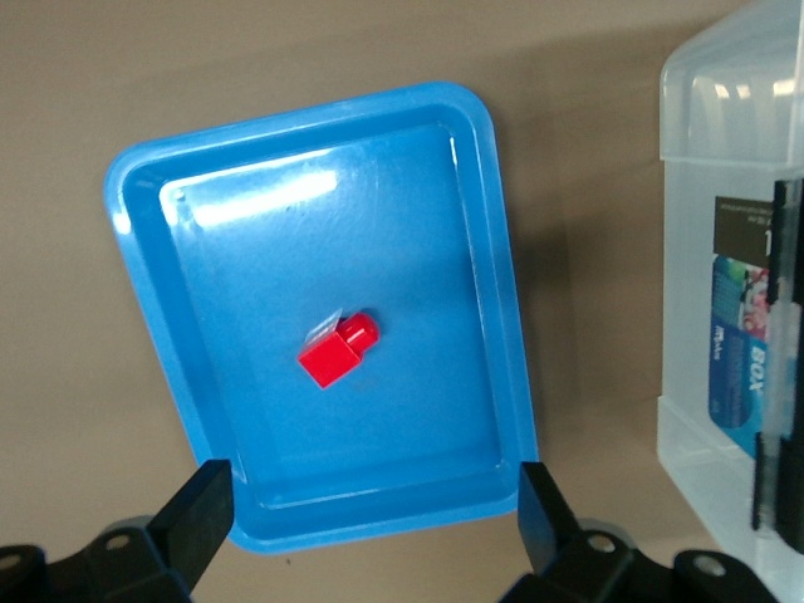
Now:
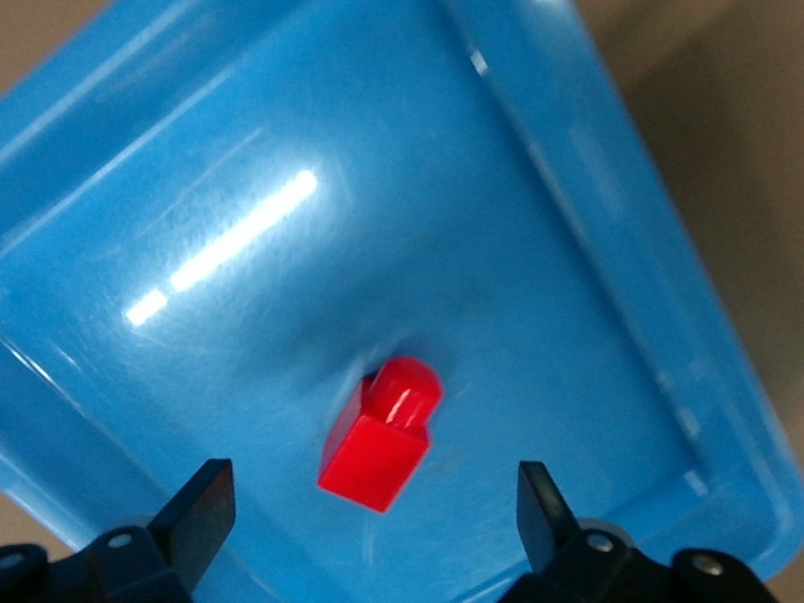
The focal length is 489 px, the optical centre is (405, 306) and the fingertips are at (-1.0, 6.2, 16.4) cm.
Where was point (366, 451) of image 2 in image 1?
[329, 350]
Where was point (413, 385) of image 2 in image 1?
[366, 328]
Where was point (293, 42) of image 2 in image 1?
[379, 145]
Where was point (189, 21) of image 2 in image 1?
[343, 124]
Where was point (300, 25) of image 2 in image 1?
[386, 140]
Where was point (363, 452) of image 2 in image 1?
[328, 350]
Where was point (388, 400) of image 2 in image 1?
[350, 331]
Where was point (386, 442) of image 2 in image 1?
[341, 350]
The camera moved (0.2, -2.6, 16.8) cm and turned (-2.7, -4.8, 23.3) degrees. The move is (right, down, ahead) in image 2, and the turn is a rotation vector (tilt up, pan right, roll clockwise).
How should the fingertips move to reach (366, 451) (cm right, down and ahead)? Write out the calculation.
Match in image 1: (329, 350)
Lens distortion: small
Without the rotation = (329, 350) rotated by (2.7, 4.8, -23.3) degrees = (388, 345)
Parallax in y = 345 − 451 = -106 px
Pixels from centre = 345 − 306 = 39 px
Depth = (focal length × move down − pixels from centre × move ahead) / parallax = (489 × (-2.6) − 39 × 16.8) / (-106) = (-1271.4 − 655.2) / (-106) = -1926.6 / (-106) = 18.2 cm
Right of the camera = (x − centre x) × depth / focal length = (366 − 405) × 18.2 / 489 = -1.5 cm
Down from the camera = (y − centre y) × depth / focal length = (451 − 306) × 18.2 / 489 = 5.4 cm
Offset = (right, down, depth) − fingertips = (-1.5, 5.4, 18.2) − (-1.0, 6.2, 16.4) = (-0.5, -0.8, 1.8) cm
Between the fingers? no
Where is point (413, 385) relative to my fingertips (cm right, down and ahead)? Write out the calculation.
Match in image 1: (366, 328)
Lens distortion: small
Without the rotation = (366, 328) rotated by (2.7, 4.8, -23.3) degrees = (413, 311)
Parallax in y = 311 − 385 = -74 px
Pixels from centre = 311 − 306 = 5 px
Depth = (focal length × move down − pixels from centre × move ahead) / parallax = (489 × (-2.6) − 5 × 16.8) / (-74) = (-1271.4 − 84) / (-74) = -1355.4 / (-74) = 18.3 cm
Right of the camera = (x − centre x) × depth / focal length = (413 − 405) × 18.3 / 489 = 0.3 cm
Down from the camera = (y − centre y) × depth / focal length = (385 − 306) × 18.3 / 489 = 3.0 cm
Offset = (right, down, depth) − fingertips = (0.3, 3.0, 18.3) − (-1.0, 6.2, 16.4) = (1.3, -3.2, 1.9) cm
Between the fingers? no
